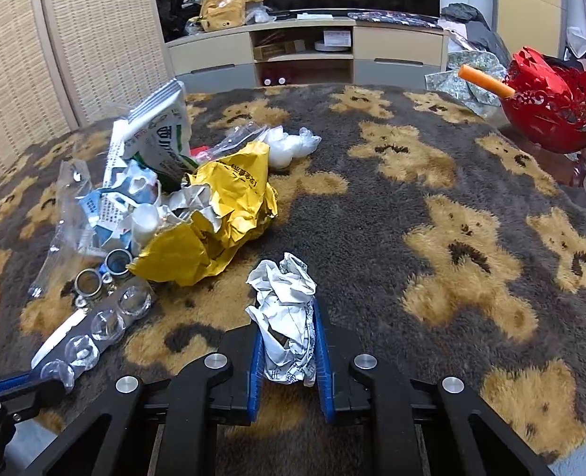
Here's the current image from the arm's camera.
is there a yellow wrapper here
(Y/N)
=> Y
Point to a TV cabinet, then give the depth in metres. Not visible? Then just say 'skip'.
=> (306,49), 1.34 meters
